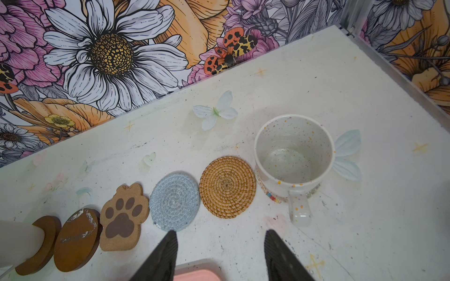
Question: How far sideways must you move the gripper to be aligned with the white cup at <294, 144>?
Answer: 11.9 centimeters right

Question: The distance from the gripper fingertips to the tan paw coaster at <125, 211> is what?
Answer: Approx. 31.1 centimeters

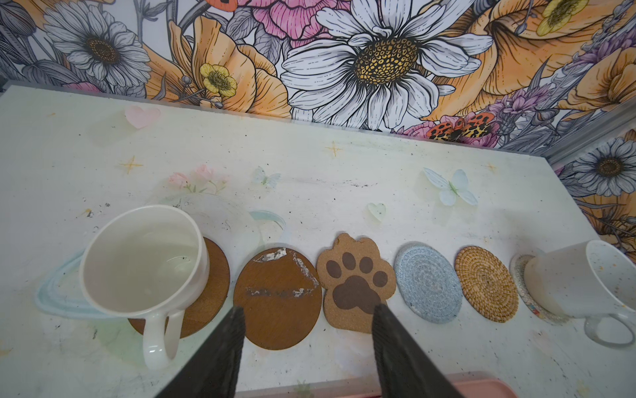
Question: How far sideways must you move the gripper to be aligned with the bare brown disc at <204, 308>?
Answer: 12.0 centimeters left

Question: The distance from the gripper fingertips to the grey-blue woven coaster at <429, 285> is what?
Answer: Approx. 30.2 centimeters

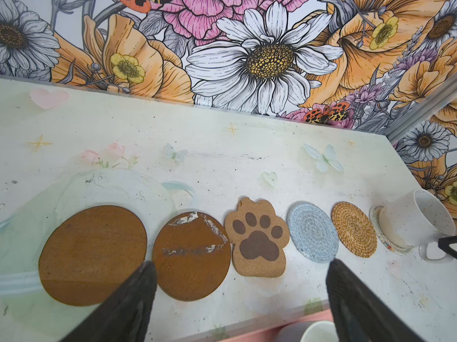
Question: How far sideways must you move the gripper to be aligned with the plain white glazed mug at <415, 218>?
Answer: 32.2 centimeters right

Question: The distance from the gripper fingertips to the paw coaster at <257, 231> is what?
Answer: Approx. 26.7 centimeters

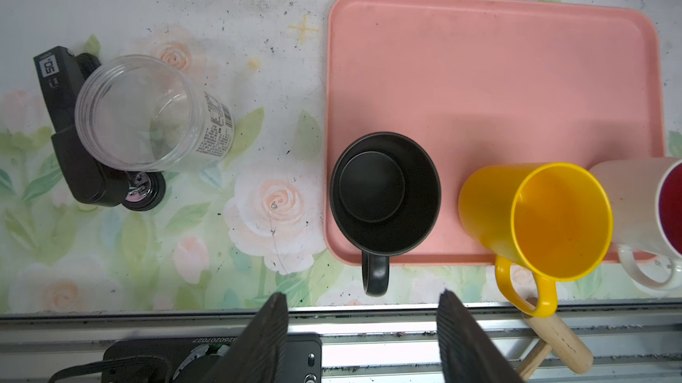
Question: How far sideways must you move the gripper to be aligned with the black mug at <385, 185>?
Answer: 2.1 centimeters right

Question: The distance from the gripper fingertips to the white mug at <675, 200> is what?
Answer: Approx. 32.7 centimeters

